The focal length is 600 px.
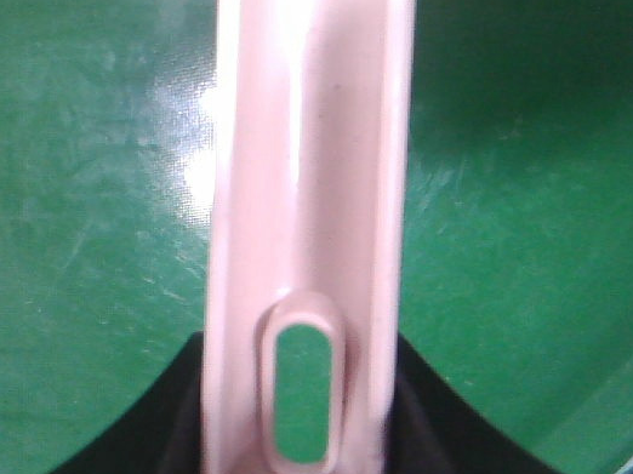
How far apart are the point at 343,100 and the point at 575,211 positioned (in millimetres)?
117

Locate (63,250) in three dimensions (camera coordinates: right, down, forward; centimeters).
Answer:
(-9.7, 0.5, 22.9)

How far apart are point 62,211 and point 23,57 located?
0.056 metres

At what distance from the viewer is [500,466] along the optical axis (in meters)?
0.071

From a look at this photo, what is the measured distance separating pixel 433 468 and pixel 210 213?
0.155 metres

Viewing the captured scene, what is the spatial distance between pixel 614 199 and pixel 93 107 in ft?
0.561

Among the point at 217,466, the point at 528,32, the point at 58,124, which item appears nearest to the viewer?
the point at 217,466

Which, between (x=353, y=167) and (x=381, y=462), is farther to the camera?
(x=353, y=167)

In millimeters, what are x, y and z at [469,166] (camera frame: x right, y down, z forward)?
(49, -22, 193)

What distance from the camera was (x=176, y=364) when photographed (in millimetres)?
96

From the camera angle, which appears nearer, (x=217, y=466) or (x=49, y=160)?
(x=217, y=466)

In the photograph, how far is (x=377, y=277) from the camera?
96 millimetres

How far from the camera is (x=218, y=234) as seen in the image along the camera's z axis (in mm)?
95

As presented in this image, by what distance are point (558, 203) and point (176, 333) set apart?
0.149 meters

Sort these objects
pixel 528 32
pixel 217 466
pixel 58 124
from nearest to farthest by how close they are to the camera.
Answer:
pixel 217 466 < pixel 528 32 < pixel 58 124

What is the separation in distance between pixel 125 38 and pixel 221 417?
0.473ft

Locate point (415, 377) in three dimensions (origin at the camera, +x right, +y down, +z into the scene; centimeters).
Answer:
(1.5, 2.2, 9.3)

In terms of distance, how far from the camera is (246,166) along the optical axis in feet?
0.346

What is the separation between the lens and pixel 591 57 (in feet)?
0.576

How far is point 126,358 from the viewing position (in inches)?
9.76

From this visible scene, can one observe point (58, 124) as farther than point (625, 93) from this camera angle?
Yes

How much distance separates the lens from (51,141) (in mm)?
210

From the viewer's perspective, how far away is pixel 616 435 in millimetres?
230
